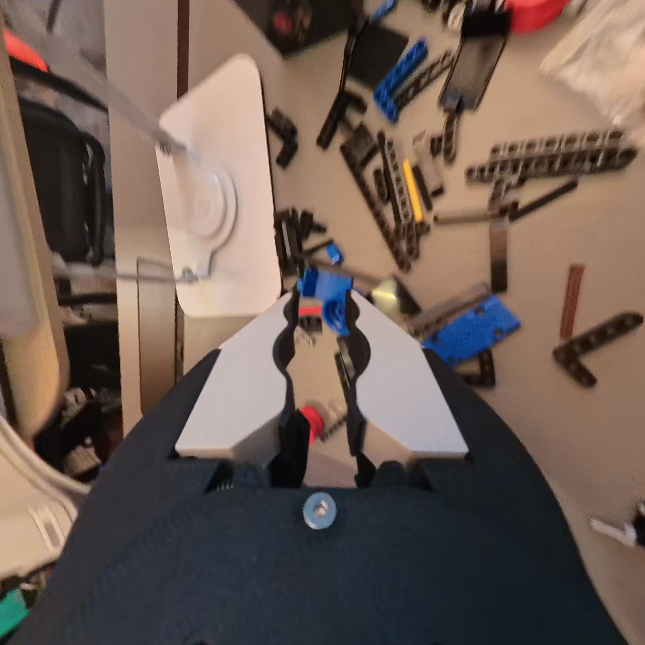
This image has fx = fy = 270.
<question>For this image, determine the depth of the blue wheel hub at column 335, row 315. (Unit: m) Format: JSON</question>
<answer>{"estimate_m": 0.213}</answer>
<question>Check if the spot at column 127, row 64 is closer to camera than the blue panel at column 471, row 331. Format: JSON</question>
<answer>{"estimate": false}</answer>
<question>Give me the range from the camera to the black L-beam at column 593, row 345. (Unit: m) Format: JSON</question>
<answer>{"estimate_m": 0.142}</answer>
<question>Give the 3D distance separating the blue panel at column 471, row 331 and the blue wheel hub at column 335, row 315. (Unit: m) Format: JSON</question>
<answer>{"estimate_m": 0.095}</answer>
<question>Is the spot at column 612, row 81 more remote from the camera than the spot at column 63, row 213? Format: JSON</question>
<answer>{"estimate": false}</answer>
